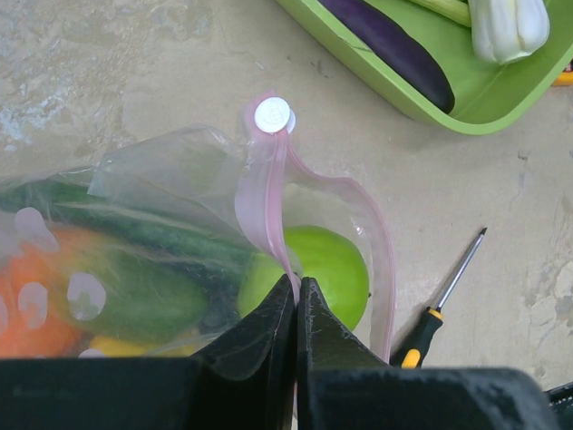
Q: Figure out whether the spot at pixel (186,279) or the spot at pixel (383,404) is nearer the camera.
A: The spot at pixel (383,404).
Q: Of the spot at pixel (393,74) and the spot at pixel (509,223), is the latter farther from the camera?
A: Yes.
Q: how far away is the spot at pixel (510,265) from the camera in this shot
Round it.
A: 39 cm.
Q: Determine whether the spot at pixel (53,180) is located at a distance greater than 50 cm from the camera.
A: No.
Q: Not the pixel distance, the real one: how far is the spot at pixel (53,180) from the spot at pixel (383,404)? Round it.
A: 34 cm.
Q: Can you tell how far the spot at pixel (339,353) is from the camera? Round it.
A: 8 cm.
